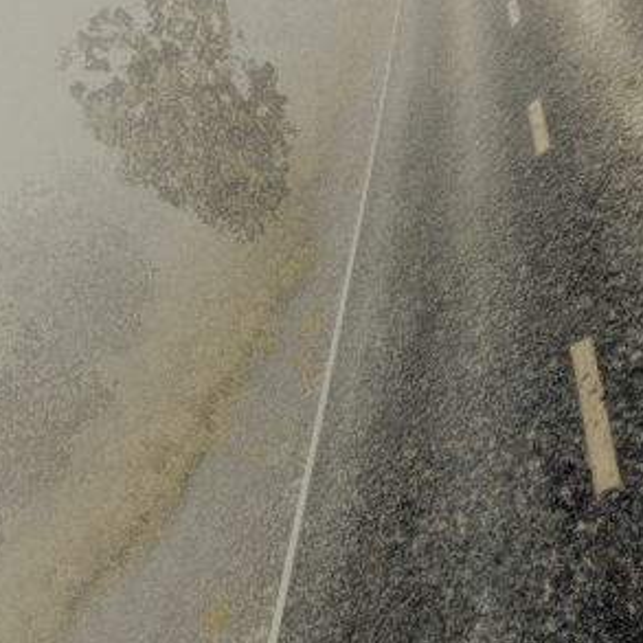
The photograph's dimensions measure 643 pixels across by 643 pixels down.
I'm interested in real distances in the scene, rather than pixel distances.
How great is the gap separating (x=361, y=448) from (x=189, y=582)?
353cm

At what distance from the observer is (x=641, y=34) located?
8.39 metres

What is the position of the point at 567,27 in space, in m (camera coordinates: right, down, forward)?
(3.38, -3.99, 10.37)

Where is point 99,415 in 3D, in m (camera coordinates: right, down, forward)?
(-6.52, 2.84, 20.19)

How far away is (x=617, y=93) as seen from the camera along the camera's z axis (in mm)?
7901

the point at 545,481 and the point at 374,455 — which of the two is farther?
the point at 374,455

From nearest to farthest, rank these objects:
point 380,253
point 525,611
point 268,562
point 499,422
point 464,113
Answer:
point 525,611 < point 499,422 < point 268,562 < point 380,253 < point 464,113

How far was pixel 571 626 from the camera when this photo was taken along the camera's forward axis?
3946mm

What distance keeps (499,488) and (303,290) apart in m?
8.54

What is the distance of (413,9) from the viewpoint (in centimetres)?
2147

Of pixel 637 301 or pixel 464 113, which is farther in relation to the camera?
pixel 464 113

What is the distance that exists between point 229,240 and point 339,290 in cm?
992

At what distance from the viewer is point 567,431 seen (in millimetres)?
5051

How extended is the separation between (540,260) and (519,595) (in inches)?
138

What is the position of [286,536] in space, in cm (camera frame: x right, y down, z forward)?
(-41, 247, 776)

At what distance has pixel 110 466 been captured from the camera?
55.3ft

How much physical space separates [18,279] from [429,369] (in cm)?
2122

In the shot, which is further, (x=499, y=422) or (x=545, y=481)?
(x=499, y=422)

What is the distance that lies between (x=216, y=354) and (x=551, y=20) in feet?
28.6

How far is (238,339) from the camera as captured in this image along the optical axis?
1363 centimetres

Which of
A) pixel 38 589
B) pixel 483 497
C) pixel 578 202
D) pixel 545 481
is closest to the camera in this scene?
pixel 545 481

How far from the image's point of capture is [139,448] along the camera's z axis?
14.3 meters

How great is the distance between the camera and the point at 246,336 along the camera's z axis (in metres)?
13.3
